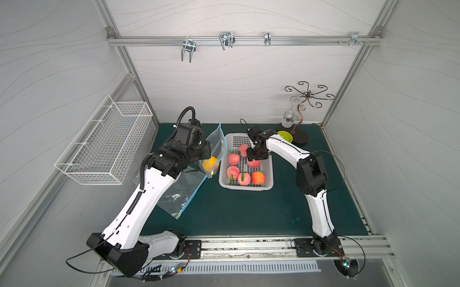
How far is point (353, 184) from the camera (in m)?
0.988
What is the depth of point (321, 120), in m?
1.265
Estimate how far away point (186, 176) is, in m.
0.966
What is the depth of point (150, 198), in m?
0.415
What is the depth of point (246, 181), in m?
0.895
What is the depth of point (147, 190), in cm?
42.2
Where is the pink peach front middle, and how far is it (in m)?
(244, 179), 0.891 m
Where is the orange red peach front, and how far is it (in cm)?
(258, 177), 90.3 cm
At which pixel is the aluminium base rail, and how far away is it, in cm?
(261, 246), 76.5 cm
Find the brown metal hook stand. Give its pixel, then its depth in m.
(298, 135), 1.149 m
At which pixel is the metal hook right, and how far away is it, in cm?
(354, 38), 78.0 cm
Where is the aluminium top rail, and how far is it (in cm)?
(339, 41), 80.1 cm
